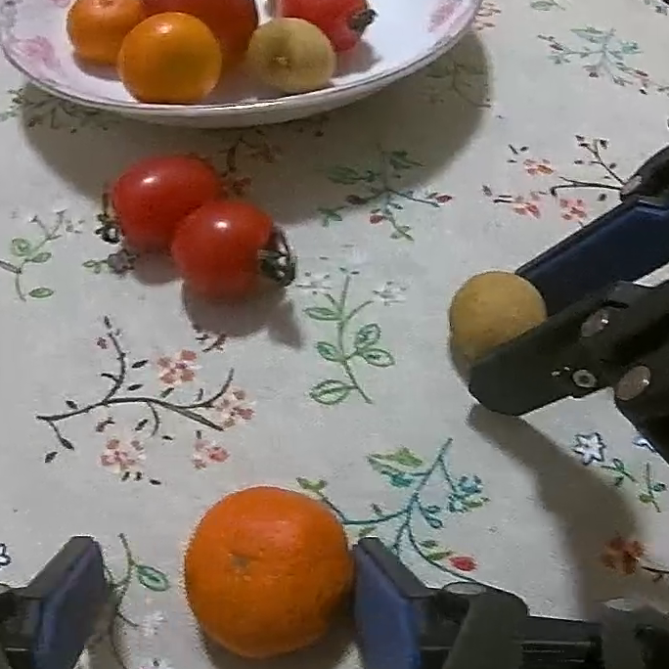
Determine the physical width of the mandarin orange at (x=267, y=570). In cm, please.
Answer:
3.5 cm
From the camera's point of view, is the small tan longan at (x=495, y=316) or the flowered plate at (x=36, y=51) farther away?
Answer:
the flowered plate
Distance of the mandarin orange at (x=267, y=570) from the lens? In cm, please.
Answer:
14.1 cm
